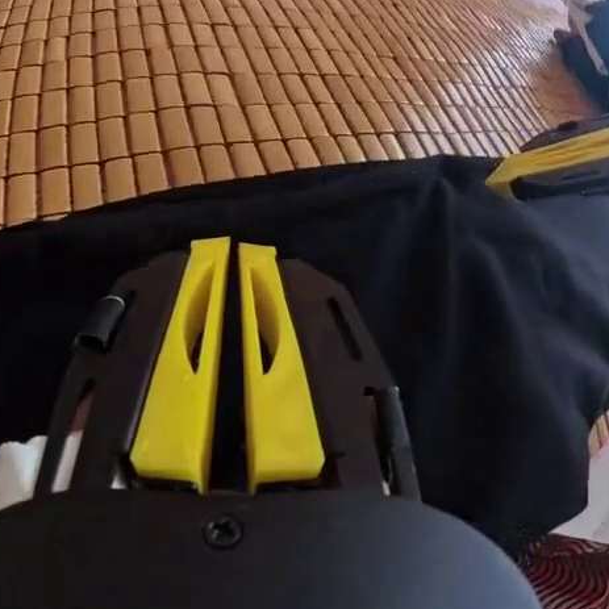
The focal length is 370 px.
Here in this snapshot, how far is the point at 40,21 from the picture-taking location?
28.1 cm

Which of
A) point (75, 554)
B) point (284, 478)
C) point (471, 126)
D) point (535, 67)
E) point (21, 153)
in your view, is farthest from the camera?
point (535, 67)

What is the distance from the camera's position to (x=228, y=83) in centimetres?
33.8

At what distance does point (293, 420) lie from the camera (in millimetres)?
75

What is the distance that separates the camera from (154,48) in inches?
12.61

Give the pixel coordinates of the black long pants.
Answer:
(418, 332)

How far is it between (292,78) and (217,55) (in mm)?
90

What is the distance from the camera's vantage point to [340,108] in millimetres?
384

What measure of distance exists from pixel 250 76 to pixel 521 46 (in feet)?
2.346

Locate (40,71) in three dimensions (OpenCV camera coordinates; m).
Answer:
(-0.272, -0.238, 0.269)

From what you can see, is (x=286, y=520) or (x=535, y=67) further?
(x=535, y=67)

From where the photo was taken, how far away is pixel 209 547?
4.9cm

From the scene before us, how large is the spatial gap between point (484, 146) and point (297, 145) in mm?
287

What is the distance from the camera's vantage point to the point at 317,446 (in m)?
0.071

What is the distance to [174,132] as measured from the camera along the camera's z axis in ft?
0.990

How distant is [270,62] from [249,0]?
5.71 inches

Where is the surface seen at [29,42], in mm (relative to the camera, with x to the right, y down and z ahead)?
(-305, -291, 270)

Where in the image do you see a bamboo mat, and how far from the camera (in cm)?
(126, 42), 31.1 cm

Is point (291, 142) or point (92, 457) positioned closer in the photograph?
point (92, 457)
